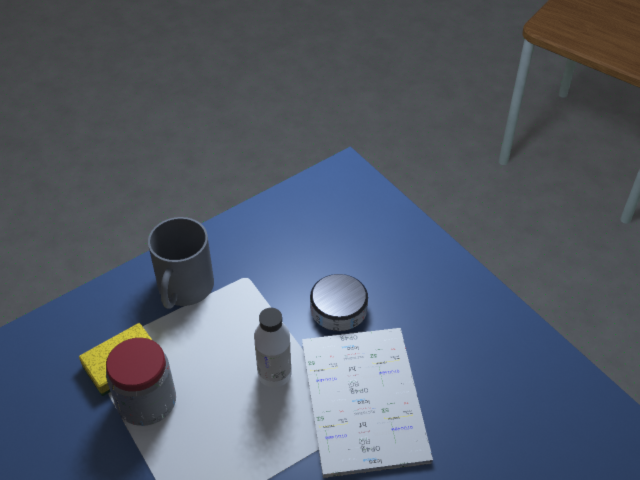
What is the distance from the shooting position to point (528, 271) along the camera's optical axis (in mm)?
2277

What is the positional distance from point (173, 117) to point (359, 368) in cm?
163.6

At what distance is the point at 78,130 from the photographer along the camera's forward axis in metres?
2.635

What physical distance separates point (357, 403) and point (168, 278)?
0.315 metres

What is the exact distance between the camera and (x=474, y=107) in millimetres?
2705

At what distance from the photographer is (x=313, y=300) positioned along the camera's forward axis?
1.266 m

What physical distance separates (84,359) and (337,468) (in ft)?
1.250

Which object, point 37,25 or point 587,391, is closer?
point 587,391

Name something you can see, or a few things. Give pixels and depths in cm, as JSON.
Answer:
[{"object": "jar", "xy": [140, 381], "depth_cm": 109.9}, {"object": "bottle", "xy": [272, 349], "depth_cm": 113.9}]

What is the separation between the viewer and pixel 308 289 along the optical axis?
1.323m

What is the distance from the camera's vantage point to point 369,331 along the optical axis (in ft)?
4.134

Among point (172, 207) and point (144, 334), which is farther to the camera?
point (172, 207)

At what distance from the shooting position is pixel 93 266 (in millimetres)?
2287

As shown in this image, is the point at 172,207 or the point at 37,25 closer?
the point at 172,207

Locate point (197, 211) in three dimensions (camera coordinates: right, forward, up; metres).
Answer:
(-0.339, 2.416, 0.079)

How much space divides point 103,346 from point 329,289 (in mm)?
331

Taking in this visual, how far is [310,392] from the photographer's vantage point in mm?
1194

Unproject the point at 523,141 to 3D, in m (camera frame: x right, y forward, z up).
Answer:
(0.606, 2.603, 0.293)
